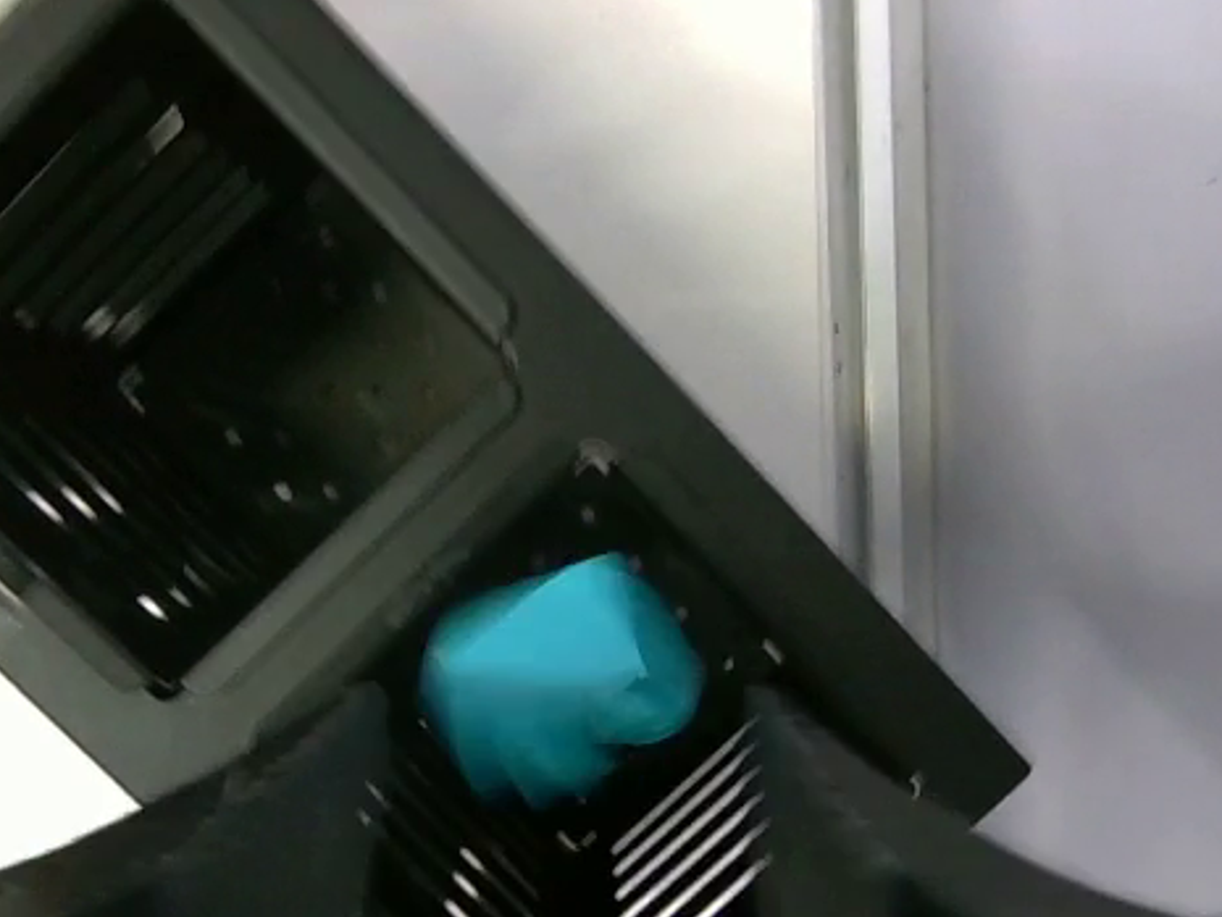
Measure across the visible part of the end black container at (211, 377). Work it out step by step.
Physical span ~ 10.3 cm
Edges: (127, 784), (603, 308)
Span in the image = sqrt((603 - 127)**2 + (784 - 308)**2) = 673 px
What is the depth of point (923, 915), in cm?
7.0
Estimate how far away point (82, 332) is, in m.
0.220
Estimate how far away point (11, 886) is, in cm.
7.8
